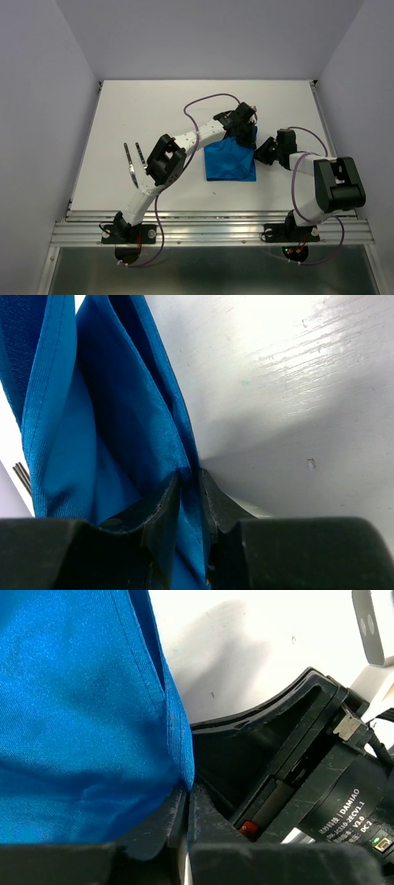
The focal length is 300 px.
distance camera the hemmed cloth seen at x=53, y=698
0.162 meters.
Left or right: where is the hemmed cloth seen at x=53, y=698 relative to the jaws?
Left.
